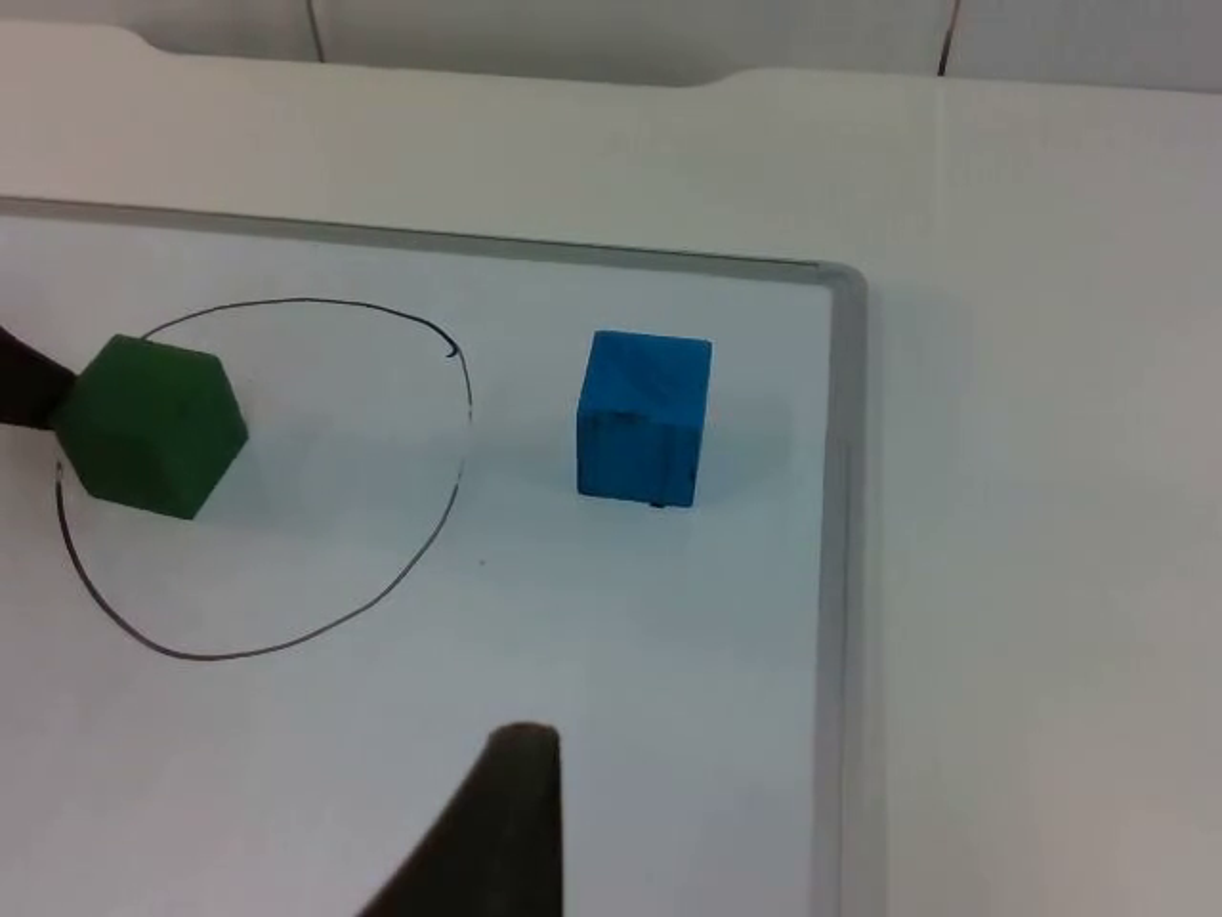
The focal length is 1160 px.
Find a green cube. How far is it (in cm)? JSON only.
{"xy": [149, 430], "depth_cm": 45.0}
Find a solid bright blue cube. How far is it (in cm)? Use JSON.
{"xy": [646, 381], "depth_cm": 46.5}
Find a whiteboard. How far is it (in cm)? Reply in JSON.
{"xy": [270, 784], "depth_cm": 40.8}
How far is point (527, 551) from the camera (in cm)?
47.4
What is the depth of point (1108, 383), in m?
0.54
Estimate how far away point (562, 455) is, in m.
0.51
